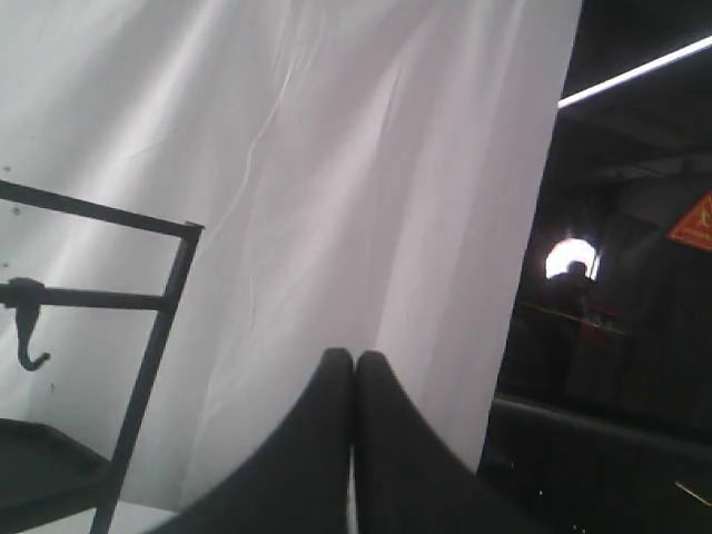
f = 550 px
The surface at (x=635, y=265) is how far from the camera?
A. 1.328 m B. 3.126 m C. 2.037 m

A

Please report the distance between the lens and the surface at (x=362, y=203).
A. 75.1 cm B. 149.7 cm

A

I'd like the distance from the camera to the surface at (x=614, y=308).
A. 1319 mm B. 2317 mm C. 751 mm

A

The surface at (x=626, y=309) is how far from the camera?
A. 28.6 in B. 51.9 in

B

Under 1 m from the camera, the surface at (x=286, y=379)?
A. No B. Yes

B

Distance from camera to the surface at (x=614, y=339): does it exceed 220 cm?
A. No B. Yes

A

